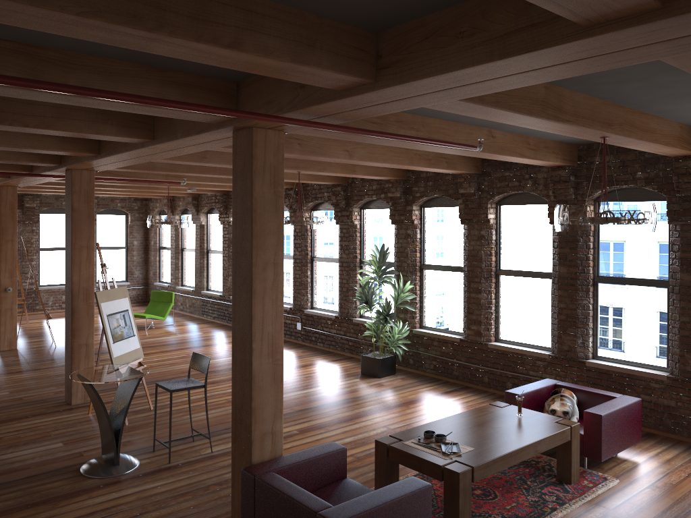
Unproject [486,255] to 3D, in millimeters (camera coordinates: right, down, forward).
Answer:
(2045, 356, 8645)

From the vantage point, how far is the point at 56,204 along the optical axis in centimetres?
1620

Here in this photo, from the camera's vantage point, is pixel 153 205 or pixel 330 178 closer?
pixel 330 178

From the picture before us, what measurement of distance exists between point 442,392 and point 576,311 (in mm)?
2200

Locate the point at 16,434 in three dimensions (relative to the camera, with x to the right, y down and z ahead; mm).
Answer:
(-3684, 2278, 6694)

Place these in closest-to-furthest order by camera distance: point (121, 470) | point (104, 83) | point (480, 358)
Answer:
point (104, 83) → point (121, 470) → point (480, 358)

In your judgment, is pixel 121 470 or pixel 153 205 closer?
pixel 121 470

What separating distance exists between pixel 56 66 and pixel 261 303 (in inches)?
82.1

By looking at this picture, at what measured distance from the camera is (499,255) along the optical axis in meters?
8.65

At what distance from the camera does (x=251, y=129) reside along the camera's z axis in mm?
4425

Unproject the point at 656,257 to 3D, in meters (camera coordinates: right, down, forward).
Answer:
(3.65, 0.30, 7.01)

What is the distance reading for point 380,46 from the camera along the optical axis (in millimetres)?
3199

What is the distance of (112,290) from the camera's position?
7397mm

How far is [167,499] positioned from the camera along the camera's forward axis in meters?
5.12

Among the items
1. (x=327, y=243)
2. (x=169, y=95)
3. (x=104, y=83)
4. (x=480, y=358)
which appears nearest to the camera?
(x=104, y=83)

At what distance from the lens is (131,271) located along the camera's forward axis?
17.6 metres

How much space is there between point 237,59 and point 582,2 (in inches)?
59.5

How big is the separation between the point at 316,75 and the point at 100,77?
1.51 meters

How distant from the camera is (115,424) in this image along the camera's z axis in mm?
5814

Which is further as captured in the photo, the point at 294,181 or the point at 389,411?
the point at 294,181

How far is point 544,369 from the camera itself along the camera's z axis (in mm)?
7904

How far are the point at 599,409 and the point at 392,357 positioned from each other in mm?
4063

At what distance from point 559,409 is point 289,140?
3901mm
